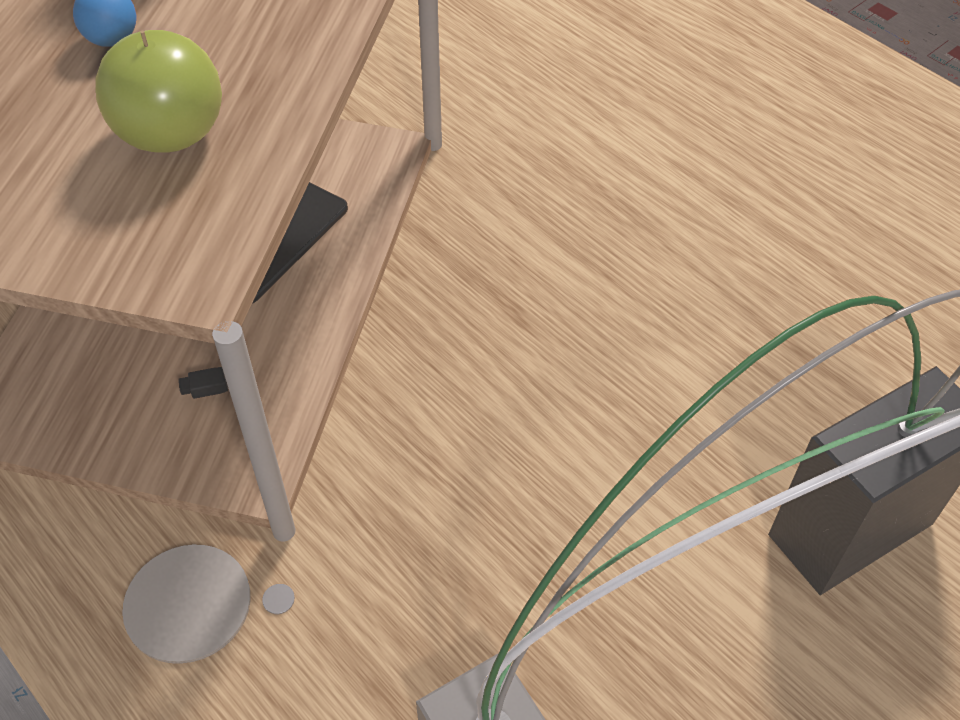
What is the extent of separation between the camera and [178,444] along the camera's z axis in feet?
2.85

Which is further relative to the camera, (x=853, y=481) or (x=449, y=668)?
(x=449, y=668)

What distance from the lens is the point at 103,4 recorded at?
76.9 centimetres

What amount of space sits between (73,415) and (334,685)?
31.0cm

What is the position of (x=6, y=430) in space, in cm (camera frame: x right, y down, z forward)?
(-37.3, 5.6, 87.5)

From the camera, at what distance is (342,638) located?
2.580ft

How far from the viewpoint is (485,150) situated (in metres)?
1.09

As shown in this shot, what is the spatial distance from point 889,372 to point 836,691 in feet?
0.95

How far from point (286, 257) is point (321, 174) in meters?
0.12

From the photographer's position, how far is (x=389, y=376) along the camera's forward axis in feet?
3.03

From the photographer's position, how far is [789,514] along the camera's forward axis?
795 millimetres

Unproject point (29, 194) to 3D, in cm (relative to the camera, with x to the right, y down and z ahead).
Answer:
(-28.9, -10.6, 71.2)

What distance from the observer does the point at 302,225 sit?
3.276 ft

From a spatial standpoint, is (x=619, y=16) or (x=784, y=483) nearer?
(x=784, y=483)

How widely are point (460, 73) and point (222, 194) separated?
0.51 m

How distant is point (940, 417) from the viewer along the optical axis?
703 mm

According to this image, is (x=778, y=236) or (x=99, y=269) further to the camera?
(x=778, y=236)
